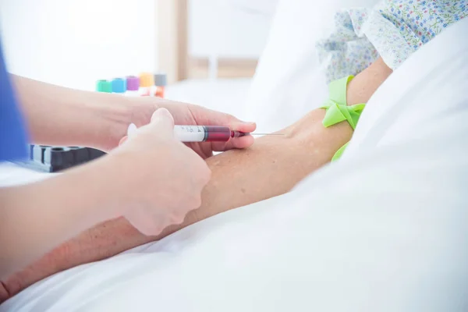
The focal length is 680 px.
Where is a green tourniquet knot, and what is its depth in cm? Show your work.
Pixel: (340, 108)
Edges: (340, 79), (340, 156)
Size in pixels = 156 - 79 = 77 px
True size: about 7.7 cm
Distance = focal length * true size / size in pixels = 680 * 7.7 / 77 = 68.0 cm
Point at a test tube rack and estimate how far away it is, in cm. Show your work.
Pixel: (58, 157)
Edges: (15, 161), (104, 154)
Size in pixels = sqrt((104 - 15)^2 + (161 - 154)^2) = 89 px
True size: about 9.5 cm
Distance = focal length * true size / size in pixels = 680 * 9.5 / 89 = 72.6 cm
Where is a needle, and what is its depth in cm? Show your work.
Pixel: (266, 134)
Edges: (249, 133), (283, 134)
Size in pixels = sqrt((283 - 249)^2 + (134 - 133)^2) = 34 px
True size: about 3.4 cm
Distance = focal length * true size / size in pixels = 680 * 3.4 / 34 = 68.0 cm
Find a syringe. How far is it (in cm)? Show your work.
Pixel: (202, 132)
Edges: (127, 131), (281, 134)
Size in pixels = sqrt((281 - 127)^2 + (134 - 131)^2) = 154 px
True size: about 13.6 cm
Distance = focal length * true size / size in pixels = 680 * 13.6 / 154 = 60.1 cm
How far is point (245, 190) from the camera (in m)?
0.59
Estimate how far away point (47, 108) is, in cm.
58.1
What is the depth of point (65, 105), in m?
0.59
